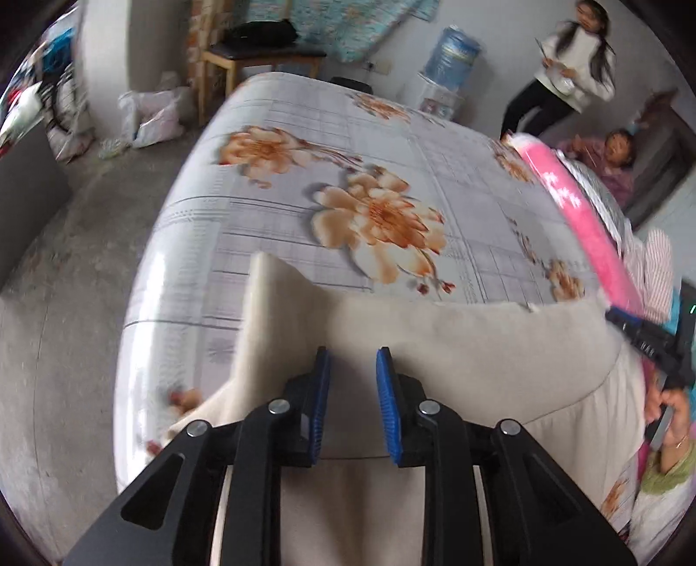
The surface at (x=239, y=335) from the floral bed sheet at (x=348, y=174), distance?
Straight line: 0.178 m.
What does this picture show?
It shows a gripper's view of a beige cloth item laid out on a flower-patterned surface in a room with people in the background.
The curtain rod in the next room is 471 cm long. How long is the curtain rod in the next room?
The curtain rod in the next room is 471 cm long.
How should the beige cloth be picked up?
Pinch an edge and lift gently
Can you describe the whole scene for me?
A gripper with blue-lined fingers is held over a beige cloth item spread on a surface with a flowered covering. Around it is a room with a bare grey floor, a wooden-legged seat and a large blue water bottle on a dispenser. Two people are in the background, and a hand holding another black gripper shows at the right edge.
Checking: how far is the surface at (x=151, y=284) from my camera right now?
Estimated at 0.136 m.
